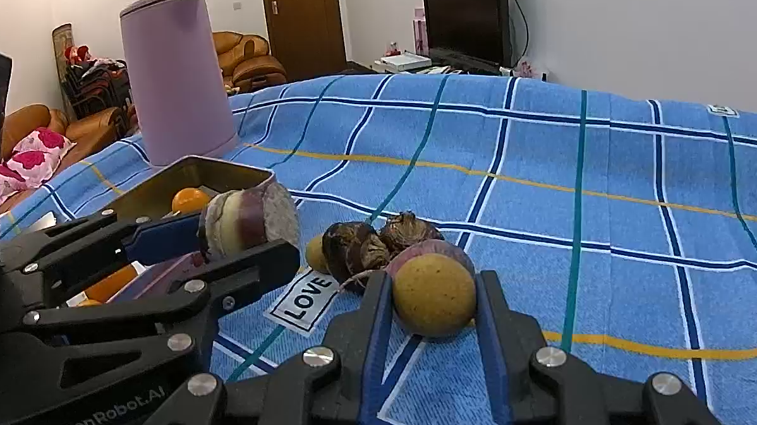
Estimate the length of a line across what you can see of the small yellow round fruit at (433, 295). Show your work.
True size ≈ 2.6 cm
Edges: (430, 253), (437, 337)
Size in the image = √((437 - 430)² + (337 - 253)²) = 84 px
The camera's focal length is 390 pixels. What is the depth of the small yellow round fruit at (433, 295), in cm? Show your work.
Depth = focal length · true size / size in the image = 390 · 2.6 / 84 = 12.1 cm
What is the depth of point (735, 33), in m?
0.855
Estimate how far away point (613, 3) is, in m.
1.245
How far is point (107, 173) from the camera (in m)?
0.412
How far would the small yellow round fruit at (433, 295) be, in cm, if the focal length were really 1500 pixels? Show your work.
Depth = focal length · true size / size in the image = 1500 · 2.6 / 84 = 46.4 cm
